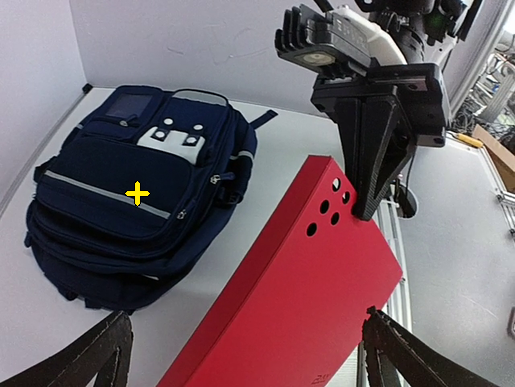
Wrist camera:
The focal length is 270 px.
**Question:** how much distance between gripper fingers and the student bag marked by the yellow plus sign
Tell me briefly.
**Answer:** Approximately 307 mm.

